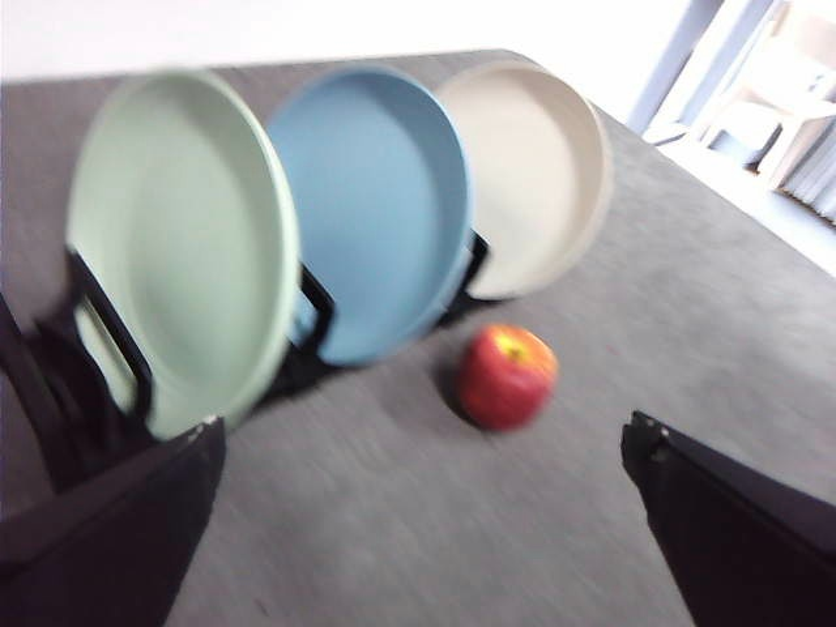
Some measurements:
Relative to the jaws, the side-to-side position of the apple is 6 cm to the right.
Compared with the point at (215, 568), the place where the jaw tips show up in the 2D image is higher.
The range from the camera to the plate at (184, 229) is 37 cm.
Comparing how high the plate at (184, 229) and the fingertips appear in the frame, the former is higher.
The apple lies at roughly 42 cm from the camera.
